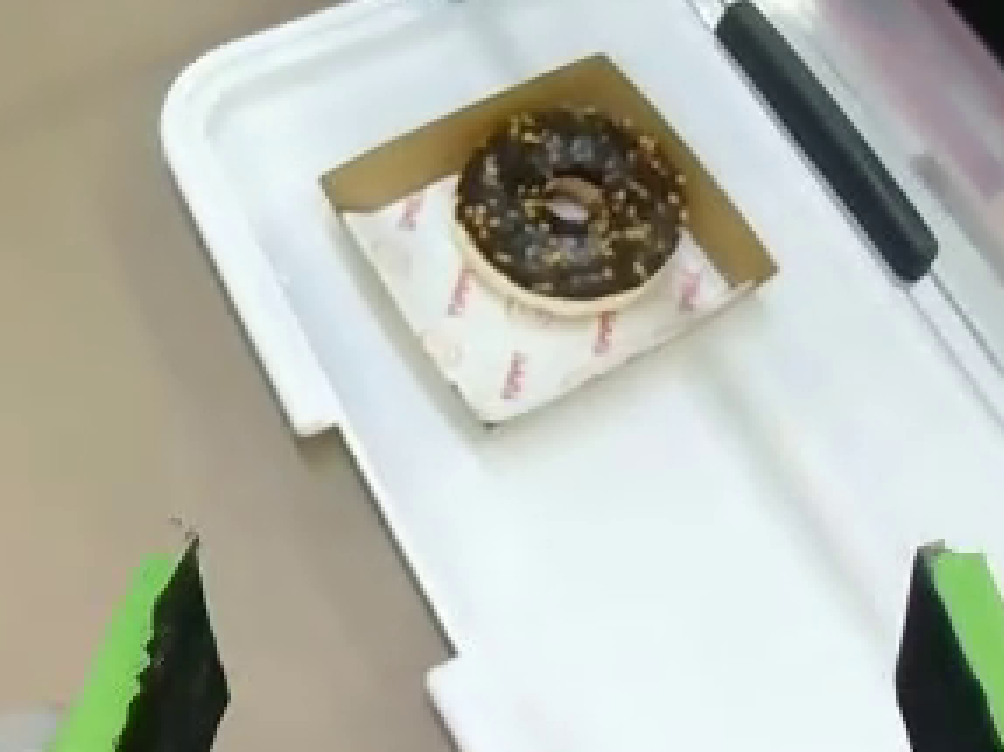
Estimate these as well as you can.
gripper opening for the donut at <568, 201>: 9.3 cm
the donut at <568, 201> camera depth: 52.4 cm
